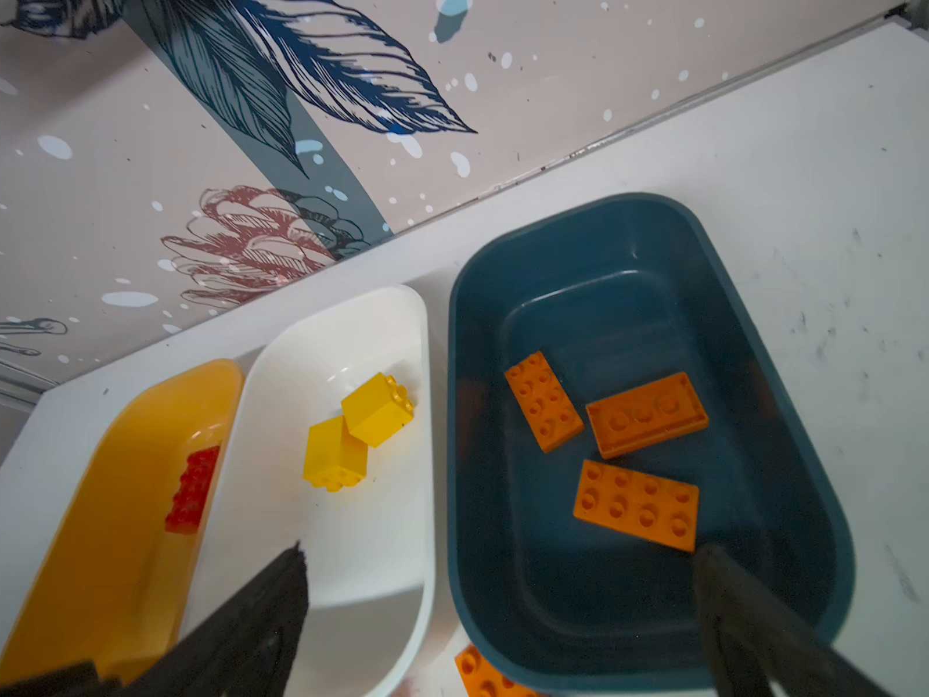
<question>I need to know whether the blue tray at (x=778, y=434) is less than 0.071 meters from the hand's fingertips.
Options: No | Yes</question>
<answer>No</answer>
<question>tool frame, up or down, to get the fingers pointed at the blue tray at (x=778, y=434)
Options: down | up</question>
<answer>down</answer>
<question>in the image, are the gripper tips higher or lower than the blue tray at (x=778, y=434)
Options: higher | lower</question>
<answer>lower</answer>
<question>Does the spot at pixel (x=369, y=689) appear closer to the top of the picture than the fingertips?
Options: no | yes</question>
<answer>no</answer>
